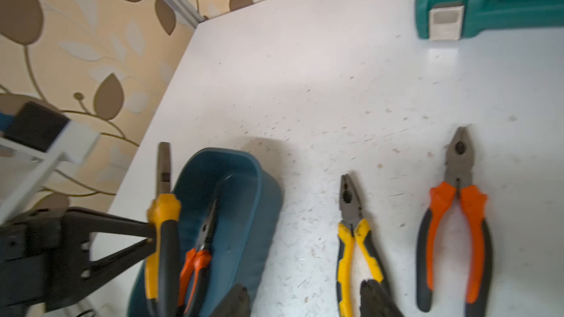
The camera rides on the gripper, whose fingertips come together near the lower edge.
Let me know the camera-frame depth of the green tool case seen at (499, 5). about 21.7 centimetres
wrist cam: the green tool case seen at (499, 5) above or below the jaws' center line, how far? 13.2 centimetres up
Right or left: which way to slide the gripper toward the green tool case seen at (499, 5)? right
